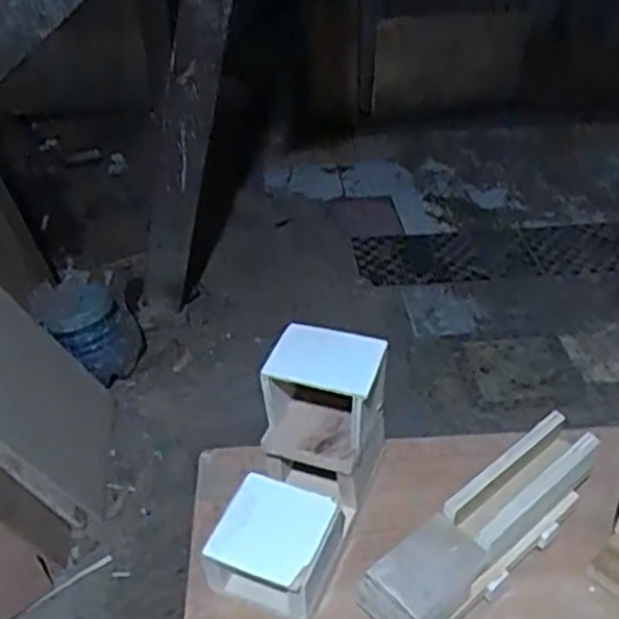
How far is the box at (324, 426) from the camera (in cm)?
79.6
